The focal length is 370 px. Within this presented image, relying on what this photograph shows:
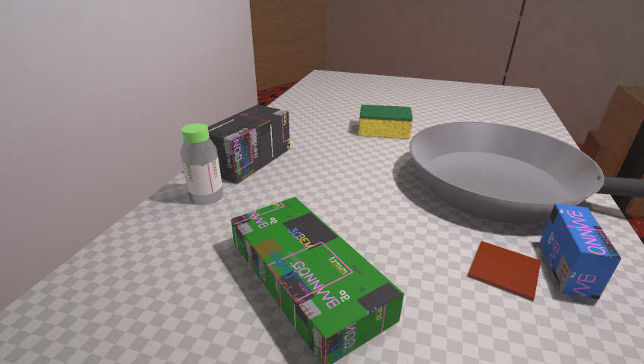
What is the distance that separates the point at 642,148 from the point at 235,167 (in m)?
1.658

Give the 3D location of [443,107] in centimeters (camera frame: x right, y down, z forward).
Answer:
(26.2, -16.1, 80.5)

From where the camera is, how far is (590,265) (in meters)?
0.332

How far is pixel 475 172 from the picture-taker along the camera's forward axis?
0.548 m

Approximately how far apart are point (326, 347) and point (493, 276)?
0.191m

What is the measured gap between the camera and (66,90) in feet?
1.857

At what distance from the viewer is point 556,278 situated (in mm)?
368

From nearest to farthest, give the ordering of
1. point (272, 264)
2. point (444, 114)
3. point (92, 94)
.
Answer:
point (272, 264) → point (92, 94) → point (444, 114)

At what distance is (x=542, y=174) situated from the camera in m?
0.546

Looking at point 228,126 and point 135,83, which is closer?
point 228,126

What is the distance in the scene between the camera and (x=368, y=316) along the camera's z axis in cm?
29.1

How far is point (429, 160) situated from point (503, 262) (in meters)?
0.225

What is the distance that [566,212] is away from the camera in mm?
378

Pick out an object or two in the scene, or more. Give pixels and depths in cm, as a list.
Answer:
- tile (506,270): 37.5 cm
- box (579,252): 33.1 cm

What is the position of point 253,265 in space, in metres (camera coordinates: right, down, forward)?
(-0.068, 0.083, 0.371)

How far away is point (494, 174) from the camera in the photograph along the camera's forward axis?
543mm

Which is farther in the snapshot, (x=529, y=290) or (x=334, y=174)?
(x=334, y=174)

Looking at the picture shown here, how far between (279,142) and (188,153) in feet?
0.560
